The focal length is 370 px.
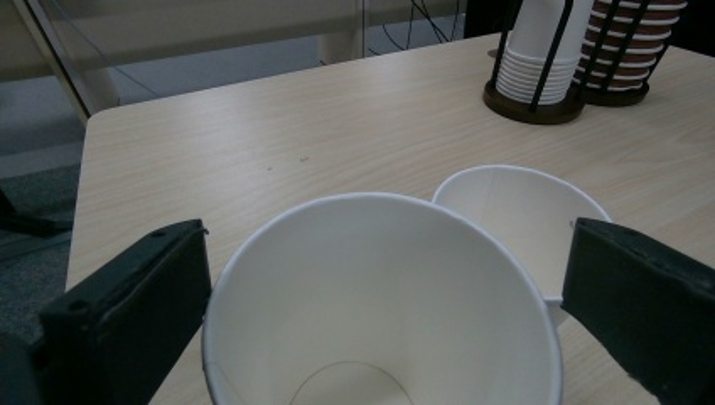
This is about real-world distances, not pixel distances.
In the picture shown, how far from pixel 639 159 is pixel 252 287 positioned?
0.378 metres

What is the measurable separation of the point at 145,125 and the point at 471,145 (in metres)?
0.334

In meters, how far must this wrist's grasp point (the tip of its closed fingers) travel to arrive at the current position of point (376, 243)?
0.009

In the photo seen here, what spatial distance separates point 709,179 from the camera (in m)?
0.311

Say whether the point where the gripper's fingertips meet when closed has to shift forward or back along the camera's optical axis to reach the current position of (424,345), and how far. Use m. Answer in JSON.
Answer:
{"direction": "forward", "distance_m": 0.024}

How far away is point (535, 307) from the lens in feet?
0.291

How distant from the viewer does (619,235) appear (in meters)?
0.073

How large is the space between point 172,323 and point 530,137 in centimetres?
36.9

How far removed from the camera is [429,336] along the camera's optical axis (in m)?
0.134

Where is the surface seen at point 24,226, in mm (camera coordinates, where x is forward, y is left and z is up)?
(1059, 971, -69)

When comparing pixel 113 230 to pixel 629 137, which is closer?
pixel 113 230

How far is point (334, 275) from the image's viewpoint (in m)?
0.124

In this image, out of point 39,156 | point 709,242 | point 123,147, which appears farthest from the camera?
point 39,156

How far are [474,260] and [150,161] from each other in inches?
12.65

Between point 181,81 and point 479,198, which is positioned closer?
point 479,198

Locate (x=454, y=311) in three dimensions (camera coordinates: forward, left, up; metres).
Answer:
(0.119, -0.031, -0.035)

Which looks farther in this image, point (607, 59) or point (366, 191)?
point (607, 59)

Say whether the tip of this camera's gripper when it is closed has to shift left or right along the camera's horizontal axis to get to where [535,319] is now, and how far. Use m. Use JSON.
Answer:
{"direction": "right", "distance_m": 0.034}

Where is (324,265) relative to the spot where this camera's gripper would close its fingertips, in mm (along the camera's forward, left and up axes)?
(5, 20, -13)

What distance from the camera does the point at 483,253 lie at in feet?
0.337

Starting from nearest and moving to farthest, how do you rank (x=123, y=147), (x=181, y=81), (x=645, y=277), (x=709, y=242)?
(x=645, y=277)
(x=709, y=242)
(x=123, y=147)
(x=181, y=81)

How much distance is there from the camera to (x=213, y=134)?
36.8 cm

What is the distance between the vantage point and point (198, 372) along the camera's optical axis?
0.186 metres

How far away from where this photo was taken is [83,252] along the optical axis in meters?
0.249

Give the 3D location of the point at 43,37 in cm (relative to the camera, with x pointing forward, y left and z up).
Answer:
(117.3, 101.4, 53.3)

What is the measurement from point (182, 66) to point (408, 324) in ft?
6.917

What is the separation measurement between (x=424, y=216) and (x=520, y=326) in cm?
3.9
